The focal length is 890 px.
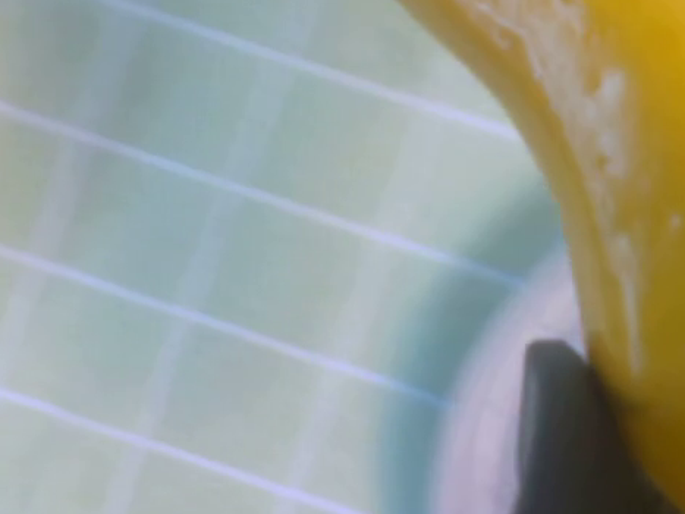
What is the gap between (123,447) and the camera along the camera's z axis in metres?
0.281

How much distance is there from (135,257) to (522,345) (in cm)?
12.1

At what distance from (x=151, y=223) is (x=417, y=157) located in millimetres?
85

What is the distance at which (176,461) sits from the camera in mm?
278

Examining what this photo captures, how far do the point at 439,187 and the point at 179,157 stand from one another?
0.264ft

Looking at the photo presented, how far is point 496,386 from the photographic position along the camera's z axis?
0.842 ft

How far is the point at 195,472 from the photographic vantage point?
0.909ft

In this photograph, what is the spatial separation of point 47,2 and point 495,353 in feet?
0.568

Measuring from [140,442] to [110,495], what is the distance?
1.9 centimetres

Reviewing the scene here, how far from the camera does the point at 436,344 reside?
0.264 m

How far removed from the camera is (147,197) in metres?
0.278

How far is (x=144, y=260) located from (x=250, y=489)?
77mm

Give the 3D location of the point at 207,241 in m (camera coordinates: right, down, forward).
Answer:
(-0.041, -0.005, 0.276)

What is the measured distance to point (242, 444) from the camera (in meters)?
0.275

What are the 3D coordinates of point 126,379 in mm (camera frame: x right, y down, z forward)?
(-67, 38, 280)

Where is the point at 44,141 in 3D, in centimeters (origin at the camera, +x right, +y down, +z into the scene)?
(-9.2, -3.6, 28.0)

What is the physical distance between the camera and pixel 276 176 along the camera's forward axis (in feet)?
0.893

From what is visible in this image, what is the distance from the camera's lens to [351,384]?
26.9 cm
